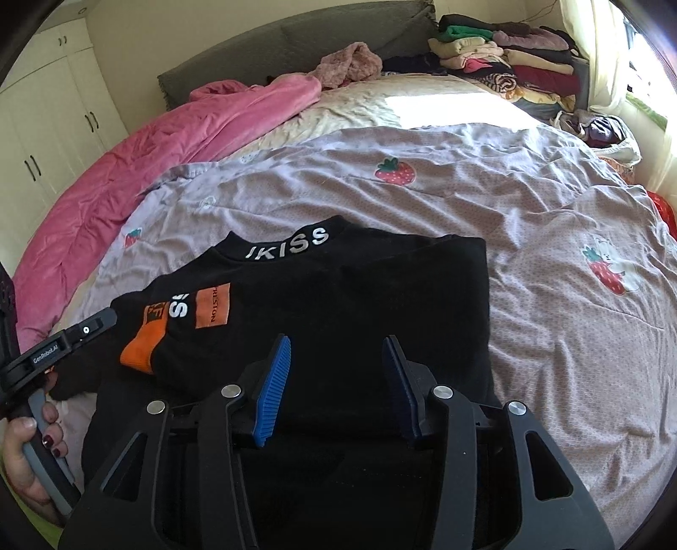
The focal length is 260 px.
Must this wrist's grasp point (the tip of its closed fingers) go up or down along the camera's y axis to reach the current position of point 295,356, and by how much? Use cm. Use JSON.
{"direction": "down", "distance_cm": 2.4}

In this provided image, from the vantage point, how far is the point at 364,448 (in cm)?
13.5

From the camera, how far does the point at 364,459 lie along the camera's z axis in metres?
0.129

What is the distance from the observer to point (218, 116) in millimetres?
668

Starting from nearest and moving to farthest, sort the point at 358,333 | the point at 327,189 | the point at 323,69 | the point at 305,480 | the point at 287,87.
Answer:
the point at 305,480 → the point at 358,333 → the point at 327,189 → the point at 287,87 → the point at 323,69

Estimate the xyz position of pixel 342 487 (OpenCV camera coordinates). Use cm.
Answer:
(0.4, 12.5, 11.7)

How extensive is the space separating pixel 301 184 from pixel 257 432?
1.139 feet

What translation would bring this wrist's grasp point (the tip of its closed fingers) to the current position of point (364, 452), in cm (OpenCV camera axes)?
(1.6, 7.1, 0.4)

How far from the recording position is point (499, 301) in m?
0.187

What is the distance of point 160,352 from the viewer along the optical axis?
0.645 feet

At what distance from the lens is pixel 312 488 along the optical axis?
0.121m

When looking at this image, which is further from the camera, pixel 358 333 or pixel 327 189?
pixel 327 189

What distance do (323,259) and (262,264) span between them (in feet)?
0.215

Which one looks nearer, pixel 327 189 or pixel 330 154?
pixel 327 189

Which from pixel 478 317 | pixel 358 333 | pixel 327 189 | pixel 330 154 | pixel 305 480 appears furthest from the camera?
pixel 330 154

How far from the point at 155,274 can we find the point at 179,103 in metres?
2.052

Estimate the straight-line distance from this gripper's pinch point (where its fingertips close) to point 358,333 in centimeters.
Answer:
6.6

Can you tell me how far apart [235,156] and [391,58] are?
139.6cm

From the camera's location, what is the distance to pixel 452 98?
640 millimetres

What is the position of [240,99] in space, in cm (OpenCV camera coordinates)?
(-34.8, -64.7, 73.4)

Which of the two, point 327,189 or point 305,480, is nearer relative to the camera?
point 305,480

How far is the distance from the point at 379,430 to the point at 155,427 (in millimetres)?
128

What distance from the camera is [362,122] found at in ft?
1.888

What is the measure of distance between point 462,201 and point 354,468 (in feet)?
0.926

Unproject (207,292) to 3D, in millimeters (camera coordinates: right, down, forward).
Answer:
(-134, 16, 247)

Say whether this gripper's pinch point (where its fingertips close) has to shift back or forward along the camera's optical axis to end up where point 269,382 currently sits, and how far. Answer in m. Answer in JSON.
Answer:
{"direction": "back", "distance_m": 0.044}

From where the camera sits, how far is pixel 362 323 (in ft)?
0.648
